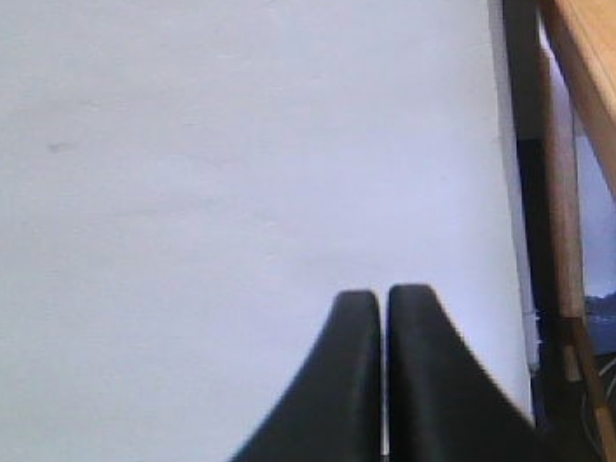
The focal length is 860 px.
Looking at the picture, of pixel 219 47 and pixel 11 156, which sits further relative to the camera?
pixel 11 156

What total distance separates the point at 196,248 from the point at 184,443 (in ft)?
1.05

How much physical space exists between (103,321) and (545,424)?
607 mm

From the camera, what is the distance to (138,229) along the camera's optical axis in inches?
38.04

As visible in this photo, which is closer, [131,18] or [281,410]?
[281,410]

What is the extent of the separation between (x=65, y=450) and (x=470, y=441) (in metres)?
1.19

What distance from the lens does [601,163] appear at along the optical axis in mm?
653

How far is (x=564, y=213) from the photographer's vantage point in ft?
3.81

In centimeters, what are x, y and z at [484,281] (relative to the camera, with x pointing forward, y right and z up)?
(97.9, 19.9, -5.8)

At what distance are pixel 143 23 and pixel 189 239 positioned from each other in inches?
10.15

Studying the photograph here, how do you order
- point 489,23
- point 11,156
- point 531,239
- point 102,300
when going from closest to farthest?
point 489,23
point 11,156
point 102,300
point 531,239

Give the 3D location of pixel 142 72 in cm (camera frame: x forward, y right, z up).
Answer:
(84.9, -16.2, 15.5)

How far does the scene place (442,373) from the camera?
93mm

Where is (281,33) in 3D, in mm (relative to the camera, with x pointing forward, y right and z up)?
(812, -26, 187)

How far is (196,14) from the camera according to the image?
80.7 cm

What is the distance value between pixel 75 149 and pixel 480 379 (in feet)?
2.83

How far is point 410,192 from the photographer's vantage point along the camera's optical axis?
0.91 meters

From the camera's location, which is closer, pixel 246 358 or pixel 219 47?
pixel 219 47

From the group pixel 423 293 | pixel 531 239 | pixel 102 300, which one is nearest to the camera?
pixel 423 293

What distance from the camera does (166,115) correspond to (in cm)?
87.7

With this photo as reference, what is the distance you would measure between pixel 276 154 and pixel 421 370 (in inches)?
31.78

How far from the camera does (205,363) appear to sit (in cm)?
108.2

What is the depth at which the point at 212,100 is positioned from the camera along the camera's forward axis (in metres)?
0.86
